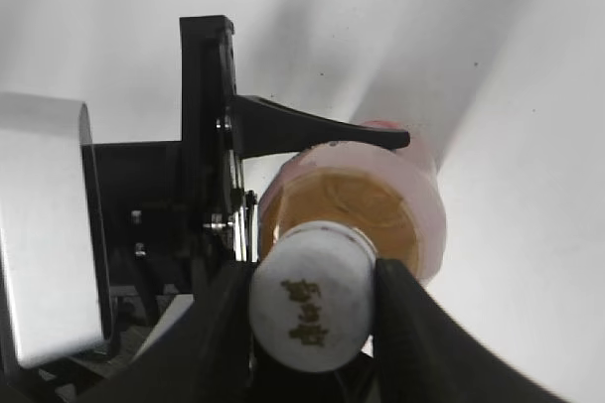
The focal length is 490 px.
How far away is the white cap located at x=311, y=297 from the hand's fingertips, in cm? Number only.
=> 1.7
